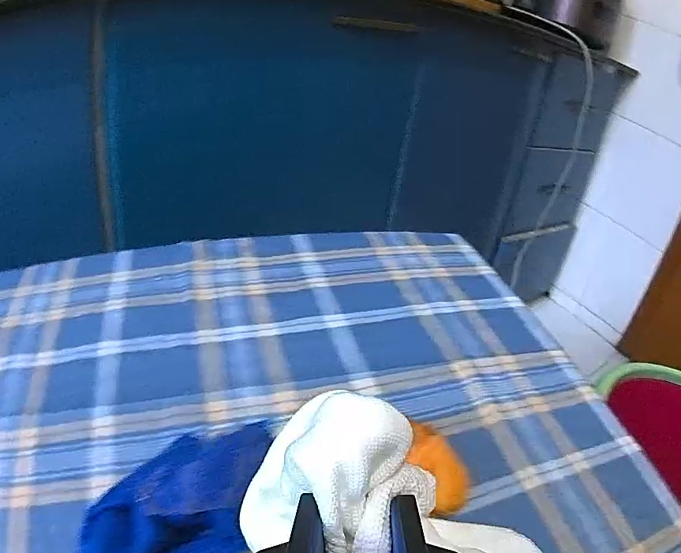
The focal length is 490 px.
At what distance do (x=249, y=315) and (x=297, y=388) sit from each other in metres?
0.076

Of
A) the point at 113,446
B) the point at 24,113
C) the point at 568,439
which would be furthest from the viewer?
the point at 24,113

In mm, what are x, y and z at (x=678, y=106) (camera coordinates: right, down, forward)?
(853, -500, 1001)

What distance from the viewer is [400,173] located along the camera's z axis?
0.815 metres

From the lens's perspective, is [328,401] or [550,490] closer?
[328,401]

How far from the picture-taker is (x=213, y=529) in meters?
0.150

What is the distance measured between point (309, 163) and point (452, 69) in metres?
0.300

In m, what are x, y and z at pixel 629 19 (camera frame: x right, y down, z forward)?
(0.748, -0.754, 1.027)

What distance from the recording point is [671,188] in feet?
3.535

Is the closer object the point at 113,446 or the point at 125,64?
the point at 113,446

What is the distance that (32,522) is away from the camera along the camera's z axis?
0.178m

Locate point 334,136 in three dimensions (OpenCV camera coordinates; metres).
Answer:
(-0.010, -0.206, 0.692)

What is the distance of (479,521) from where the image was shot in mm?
207

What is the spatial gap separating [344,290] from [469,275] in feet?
0.378

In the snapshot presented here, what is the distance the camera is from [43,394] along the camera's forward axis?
24.8cm

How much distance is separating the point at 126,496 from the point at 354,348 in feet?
0.592

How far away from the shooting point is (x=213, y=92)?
0.548 meters

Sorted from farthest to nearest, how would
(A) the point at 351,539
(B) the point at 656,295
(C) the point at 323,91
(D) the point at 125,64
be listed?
(B) the point at 656,295 > (C) the point at 323,91 > (D) the point at 125,64 > (A) the point at 351,539

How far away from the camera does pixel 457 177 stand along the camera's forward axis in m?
0.909

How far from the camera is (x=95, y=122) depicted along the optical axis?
0.479m

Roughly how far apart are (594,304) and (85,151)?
4.530 ft

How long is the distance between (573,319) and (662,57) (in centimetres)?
85.0

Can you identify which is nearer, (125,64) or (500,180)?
(125,64)
